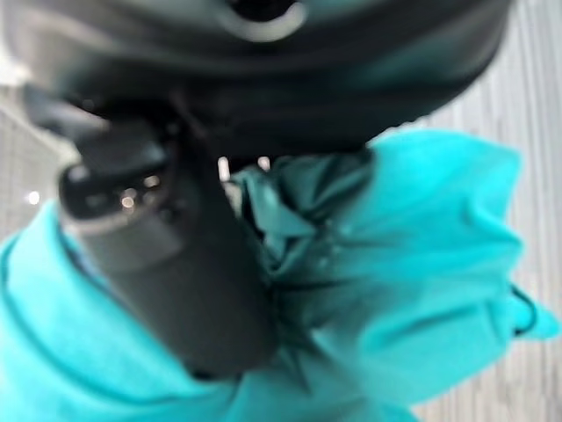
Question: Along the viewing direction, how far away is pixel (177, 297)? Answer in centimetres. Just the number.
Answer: 9.2

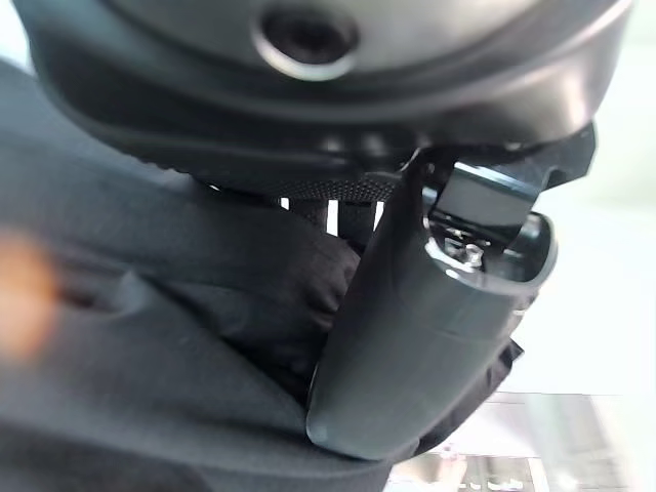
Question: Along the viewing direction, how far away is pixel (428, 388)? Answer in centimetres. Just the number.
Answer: 8.9

